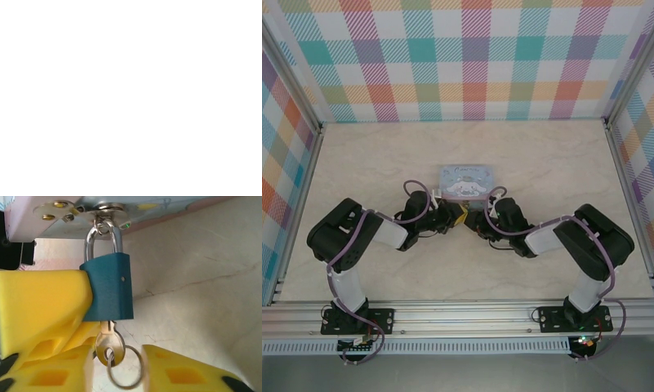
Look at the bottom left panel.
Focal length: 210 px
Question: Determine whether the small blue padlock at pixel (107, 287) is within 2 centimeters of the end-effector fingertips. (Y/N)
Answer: N

